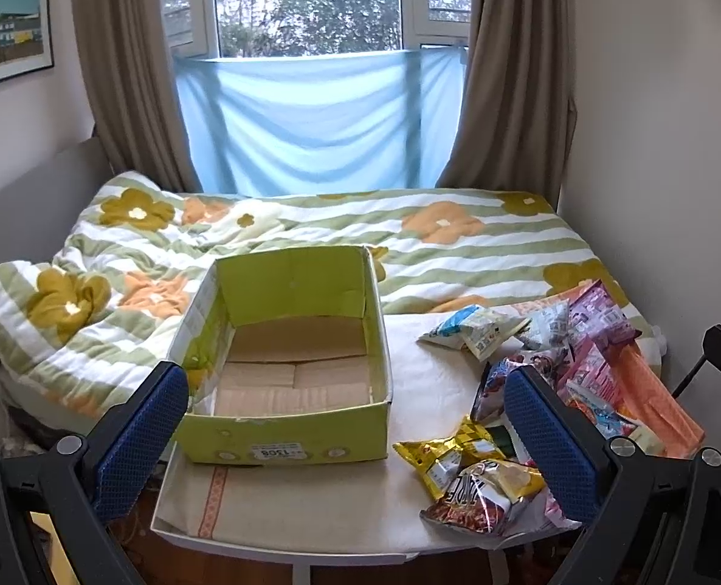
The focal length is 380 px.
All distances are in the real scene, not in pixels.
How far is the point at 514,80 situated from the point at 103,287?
168.3cm

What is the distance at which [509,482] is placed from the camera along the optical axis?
0.316 metres

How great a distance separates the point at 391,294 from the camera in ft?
3.153

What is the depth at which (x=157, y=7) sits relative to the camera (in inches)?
40.92

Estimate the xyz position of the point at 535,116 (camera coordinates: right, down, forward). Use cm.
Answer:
(76.5, -73.9, 135.4)

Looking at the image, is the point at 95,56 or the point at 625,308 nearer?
the point at 625,308

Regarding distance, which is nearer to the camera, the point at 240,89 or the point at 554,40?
the point at 554,40

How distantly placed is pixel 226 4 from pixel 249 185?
0.915m

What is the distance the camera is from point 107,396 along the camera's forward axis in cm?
69.4

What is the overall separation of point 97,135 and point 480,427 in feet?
6.175

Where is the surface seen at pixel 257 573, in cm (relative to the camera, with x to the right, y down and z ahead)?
(-27.8, 80.6, 81.0)

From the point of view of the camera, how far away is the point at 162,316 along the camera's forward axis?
0.934 meters

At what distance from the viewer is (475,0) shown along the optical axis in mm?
1073

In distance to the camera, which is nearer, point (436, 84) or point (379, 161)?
point (436, 84)

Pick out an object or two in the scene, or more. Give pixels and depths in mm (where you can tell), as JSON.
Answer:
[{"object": "striped flower quilt", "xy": [324, 235]}, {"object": "gold packet", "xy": [440, 454], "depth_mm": 381}, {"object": "empty yellow-green cardboard box", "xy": [288, 375], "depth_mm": 539}, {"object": "small white table", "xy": [324, 502], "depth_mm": 383}]

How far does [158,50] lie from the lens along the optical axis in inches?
45.77

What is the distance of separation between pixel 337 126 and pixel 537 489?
162.6 cm

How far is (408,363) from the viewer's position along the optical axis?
21.97 inches
